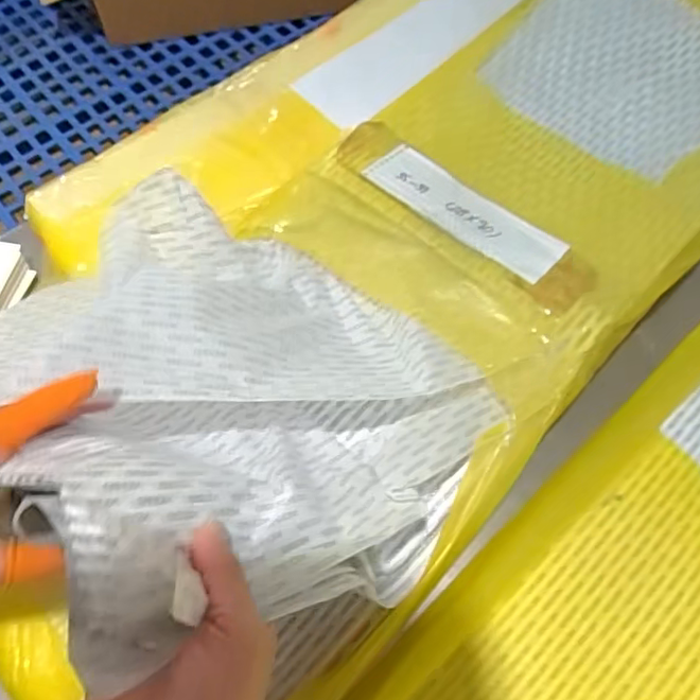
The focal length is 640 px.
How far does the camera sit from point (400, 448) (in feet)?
1.388

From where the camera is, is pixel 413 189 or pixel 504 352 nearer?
pixel 504 352

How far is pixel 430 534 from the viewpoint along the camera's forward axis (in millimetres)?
442

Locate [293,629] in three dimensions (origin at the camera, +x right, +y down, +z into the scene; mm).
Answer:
(-40, 198, 454)

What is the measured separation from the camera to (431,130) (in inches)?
24.28

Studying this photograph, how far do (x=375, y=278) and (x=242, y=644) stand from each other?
12.57 inches

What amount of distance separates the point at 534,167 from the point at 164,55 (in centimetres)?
57.6

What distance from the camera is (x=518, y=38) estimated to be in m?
0.698

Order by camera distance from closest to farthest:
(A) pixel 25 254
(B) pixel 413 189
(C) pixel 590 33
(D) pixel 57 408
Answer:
(D) pixel 57 408
(B) pixel 413 189
(A) pixel 25 254
(C) pixel 590 33

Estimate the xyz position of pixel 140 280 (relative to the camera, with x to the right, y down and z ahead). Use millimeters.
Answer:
(-133, -44, 406)

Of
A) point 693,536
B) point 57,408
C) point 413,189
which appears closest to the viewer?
point 57,408

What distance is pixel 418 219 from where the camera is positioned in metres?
0.526

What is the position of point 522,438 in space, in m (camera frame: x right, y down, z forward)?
(0.127, 0.065, 0.474)

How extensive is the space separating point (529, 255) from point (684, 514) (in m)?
0.235

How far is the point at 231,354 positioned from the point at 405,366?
12.6cm

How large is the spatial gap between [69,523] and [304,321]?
9.70 inches

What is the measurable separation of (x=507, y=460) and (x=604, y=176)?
299 millimetres

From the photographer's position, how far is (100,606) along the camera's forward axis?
0.821 ft

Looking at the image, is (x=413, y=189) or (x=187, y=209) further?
(x=413, y=189)

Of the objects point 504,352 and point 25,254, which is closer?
point 504,352

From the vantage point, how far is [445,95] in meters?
0.642

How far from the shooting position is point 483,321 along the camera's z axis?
48.9cm

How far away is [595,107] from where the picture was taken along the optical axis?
2.129 ft
